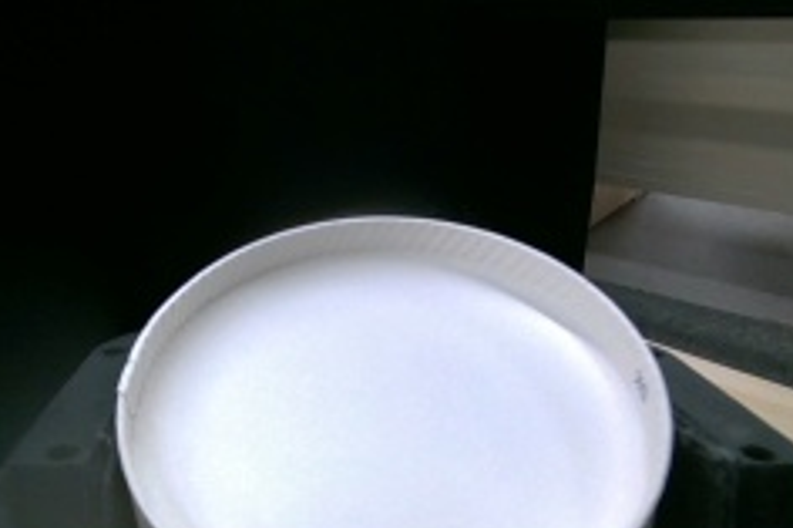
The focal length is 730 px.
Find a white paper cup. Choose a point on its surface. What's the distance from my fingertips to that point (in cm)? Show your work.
Where the fingertips would meet: pixel (364, 391), depth ~ 11.2 cm
White paper cup: pixel (394, 408), depth ~ 8.1 cm
Ahead = object depth - fingertip depth = 8.1 - 11.2 = -3.1 cm
Right of the fingertips ~ 0.1 cm
Down from the fingertips ~ 0.0 cm
Total distance = sqrt(ahead**2 + right**2 + down**2) = sqrt((-3.1)**2 + 0.1**2 + 0.0**2) = 3.1 cm
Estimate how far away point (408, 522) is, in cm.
7.1
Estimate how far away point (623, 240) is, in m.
2.119
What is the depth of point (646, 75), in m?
1.677
